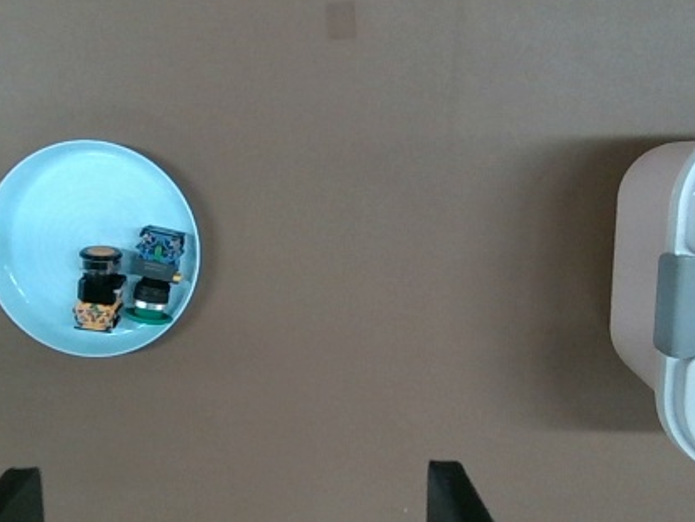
Question: Can you tell how far the surface at <685, 295> is from the camera? (Unit: m)
Answer: about 0.424 meters

Question: What distance separates the surface at <514, 5> from the camera? (Unit: m)
Answer: about 0.529 meters

Question: The surface at <175, 303> is how far from the camera? (Unit: m)
Answer: about 0.548 meters

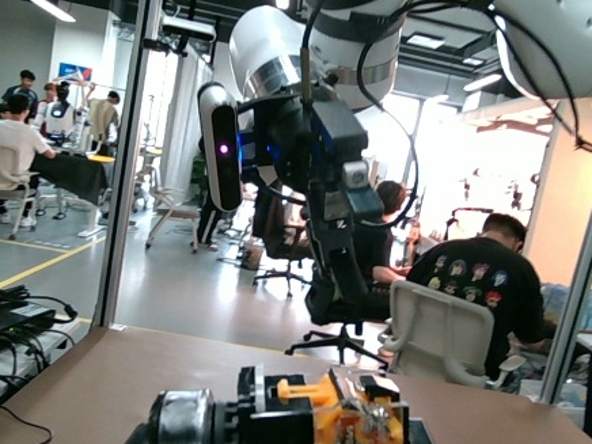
Question: Can you tell how far the surface at <493, 292> is from the camera? (Unit: m)
Answer: about 2.102 meters

Question: What distance separates the surface at <103, 322> from the camera? (Unit: m)
Answer: about 1.269 meters

Question: The surface at <114, 360> is how far from the camera? (Unit: m)
Answer: about 1.146 meters

